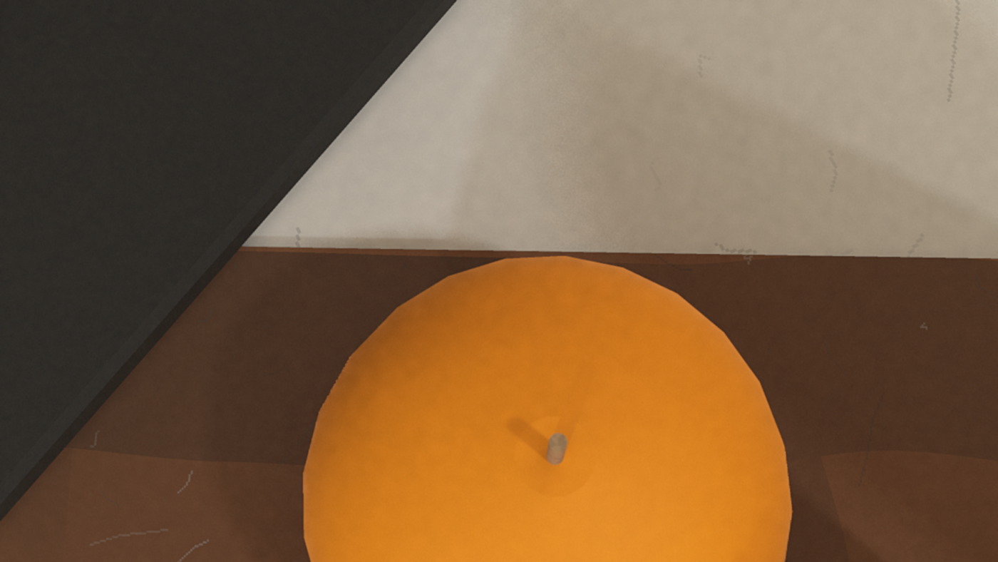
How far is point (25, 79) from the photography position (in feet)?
0.935

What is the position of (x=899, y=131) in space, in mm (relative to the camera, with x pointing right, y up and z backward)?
(84, 31, -294)

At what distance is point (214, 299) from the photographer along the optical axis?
28.1 cm

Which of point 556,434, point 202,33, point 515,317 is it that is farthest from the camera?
point 202,33

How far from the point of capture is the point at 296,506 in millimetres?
269

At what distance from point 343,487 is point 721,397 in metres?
0.058

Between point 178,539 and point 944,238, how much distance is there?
0.540ft

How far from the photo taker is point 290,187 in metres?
0.285

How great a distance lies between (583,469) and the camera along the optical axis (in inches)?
7.75

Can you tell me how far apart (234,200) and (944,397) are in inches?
5.73

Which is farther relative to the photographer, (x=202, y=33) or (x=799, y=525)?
(x=202, y=33)

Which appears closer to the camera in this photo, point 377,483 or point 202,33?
point 377,483

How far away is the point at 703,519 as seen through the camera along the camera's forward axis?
0.200 metres

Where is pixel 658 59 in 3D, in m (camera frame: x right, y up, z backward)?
(0.034, 0.047, -0.299)

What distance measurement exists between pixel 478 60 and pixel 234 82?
0.052 m

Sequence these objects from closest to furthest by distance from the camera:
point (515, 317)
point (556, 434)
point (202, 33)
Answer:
1. point (556, 434)
2. point (515, 317)
3. point (202, 33)

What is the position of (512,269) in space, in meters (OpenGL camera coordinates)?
(0.002, 0.002, -0.220)

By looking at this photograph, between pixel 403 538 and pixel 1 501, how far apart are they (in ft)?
0.328

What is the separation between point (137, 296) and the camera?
0.889 feet

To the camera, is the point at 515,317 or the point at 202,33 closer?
the point at 515,317

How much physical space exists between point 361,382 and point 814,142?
4.96 inches

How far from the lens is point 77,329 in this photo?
10.59 inches

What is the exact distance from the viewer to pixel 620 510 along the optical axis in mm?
196
